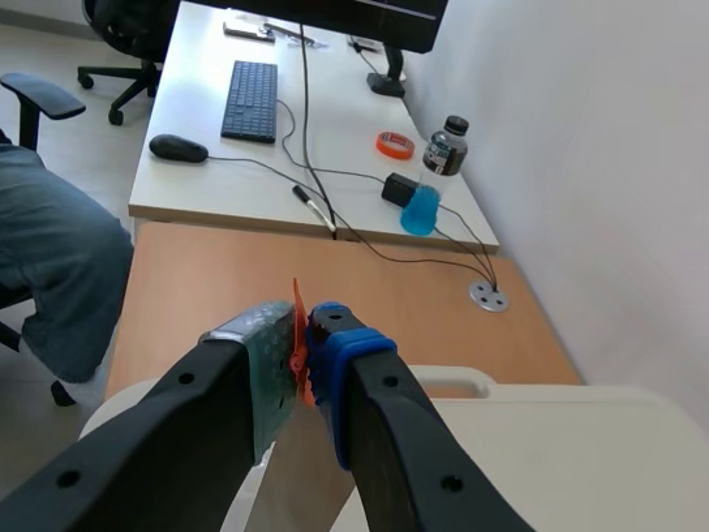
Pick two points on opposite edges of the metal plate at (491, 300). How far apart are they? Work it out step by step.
True size ≈ 7.4 cm
Edges: (469, 286), (507, 308)
Size in pixels = √((507 − 469)² + (308 − 286)²) = 44 px
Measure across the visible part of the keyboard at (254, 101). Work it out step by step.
True size ≈ 10.4 cm
Edges: (229, 99), (275, 104)
Size in pixels = √((275 − 229)² + (104 − 99)²) = 46 px
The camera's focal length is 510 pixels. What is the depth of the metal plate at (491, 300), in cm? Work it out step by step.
Distance from the camera = focal length × true size ÷ size in pixels = 510 × 7.4 ÷ 44 = 85.8 cm
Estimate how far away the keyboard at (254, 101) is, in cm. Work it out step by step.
Distance from the camera = focal length × true size ÷ size in pixels = 510 × 10.4 ÷ 46 = 115.3 cm
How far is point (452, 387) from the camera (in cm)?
46.2
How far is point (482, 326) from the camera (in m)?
0.841
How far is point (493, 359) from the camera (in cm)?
79.1
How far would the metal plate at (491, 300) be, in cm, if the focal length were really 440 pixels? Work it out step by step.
Distance from the camera = focal length × true size ÷ size in pixels = 440 × 7.4 ÷ 44 = 74.0 cm
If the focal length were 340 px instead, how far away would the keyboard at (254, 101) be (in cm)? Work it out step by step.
Distance from the camera = focal length × true size ÷ size in pixels = 340 × 10.4 ÷ 46 = 76.9 cm
